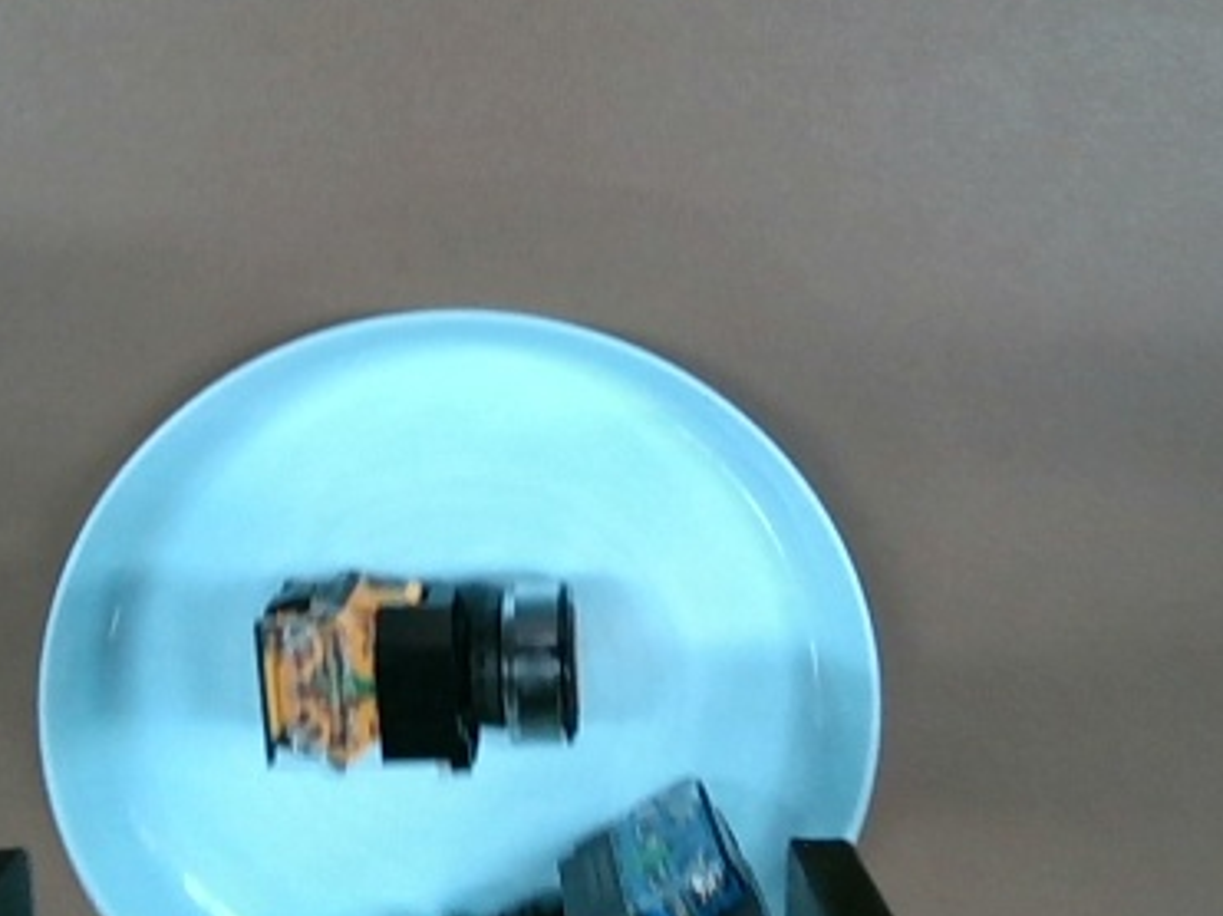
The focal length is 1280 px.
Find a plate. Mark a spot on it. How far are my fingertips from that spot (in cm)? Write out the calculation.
Where the fingertips would meet: pixel (417, 869), depth ≈ 16.4 cm
Plate: pixel (499, 446), depth ≈ 28.9 cm
Forward = object depth − fingertip depth = 28.9 − 16.4 = 12.5 cm
Right of the fingertips ≈ 1.1 cm
Down from the fingertips ≈ -4.9 cm
Total distance = √(forward² + right² + down²) = √(12.5² + 1.1² + (-4.9)²) = 13.5 cm
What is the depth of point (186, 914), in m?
0.30
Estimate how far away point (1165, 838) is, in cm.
30.9
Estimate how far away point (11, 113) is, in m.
0.28
